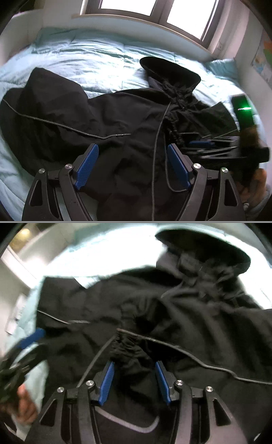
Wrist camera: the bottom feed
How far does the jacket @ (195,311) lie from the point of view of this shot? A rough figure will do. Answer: 0.14 m
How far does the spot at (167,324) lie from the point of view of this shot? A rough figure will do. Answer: 0.14 m
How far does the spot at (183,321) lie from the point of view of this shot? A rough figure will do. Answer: 0.14 m
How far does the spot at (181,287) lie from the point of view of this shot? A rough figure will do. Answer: 0.16 m
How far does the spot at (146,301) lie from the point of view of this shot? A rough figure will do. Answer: 0.16 m
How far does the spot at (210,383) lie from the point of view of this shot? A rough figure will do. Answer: 0.10 m
